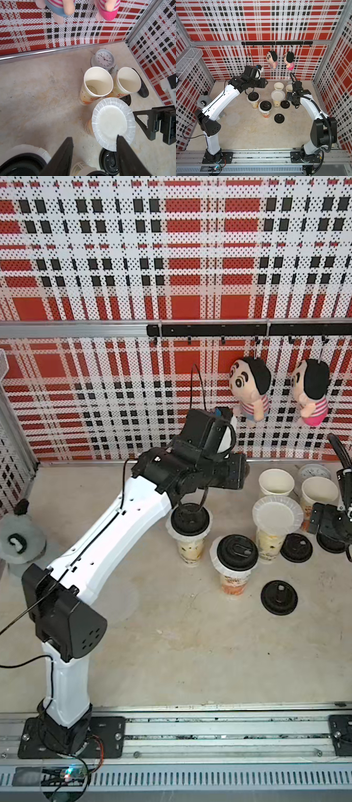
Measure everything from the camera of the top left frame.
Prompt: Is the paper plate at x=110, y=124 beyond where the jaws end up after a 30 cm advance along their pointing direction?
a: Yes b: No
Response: b

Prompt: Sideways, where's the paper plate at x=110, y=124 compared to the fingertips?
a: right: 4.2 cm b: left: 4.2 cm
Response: a

